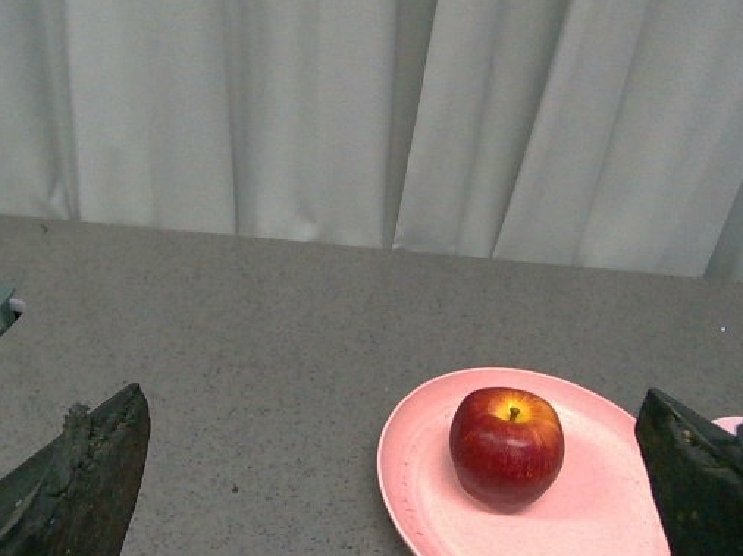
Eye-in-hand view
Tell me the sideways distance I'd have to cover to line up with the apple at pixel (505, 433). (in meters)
right 0.103m
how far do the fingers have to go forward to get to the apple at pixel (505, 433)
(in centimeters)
21.0cm
